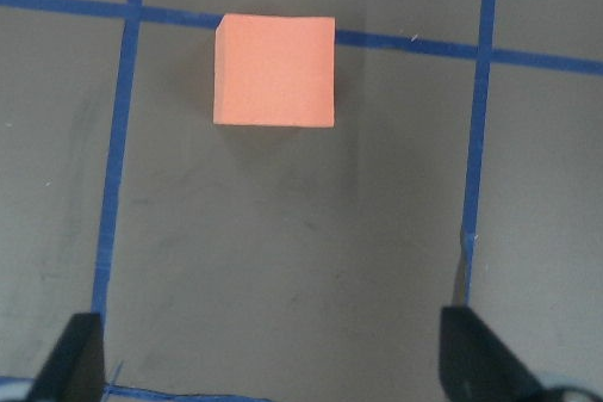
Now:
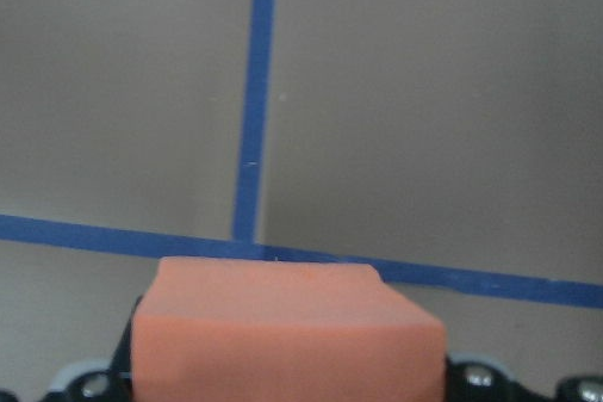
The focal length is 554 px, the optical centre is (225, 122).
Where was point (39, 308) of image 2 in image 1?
[18, 49]
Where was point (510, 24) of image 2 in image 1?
out of view
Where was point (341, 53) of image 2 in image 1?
out of view
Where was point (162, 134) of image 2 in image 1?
out of view
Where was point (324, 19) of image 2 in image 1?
out of view
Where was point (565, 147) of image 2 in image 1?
out of view
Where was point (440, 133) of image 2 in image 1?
out of view
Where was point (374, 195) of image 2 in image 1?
out of view
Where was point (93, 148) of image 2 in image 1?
out of view
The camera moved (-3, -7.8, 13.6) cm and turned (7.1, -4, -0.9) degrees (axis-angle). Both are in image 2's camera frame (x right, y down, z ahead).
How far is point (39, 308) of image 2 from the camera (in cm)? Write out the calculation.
Match in image 1: (18, 49)
Lens distortion: small
Corrected for the turn = (18, 49) rotated by (-7.1, 4, 0.9) degrees = (63, 116)
Parallax in y = 116 - 308 = -192 px
Pixels from centre = 116 - 122 = -6 px
Depth = (focal length × move down - pixels from centre × move ahead) / parallax = (554 × (-7.8) - (-6) × 13.6) / (-192) = (-4321.2 - (-81.6)) / (-192) = -4239.6 / (-192) = 22.1 cm
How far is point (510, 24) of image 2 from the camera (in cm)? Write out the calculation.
Match in image 1: out of view, so can't triangulate
Depth ≈ 23.9 cm
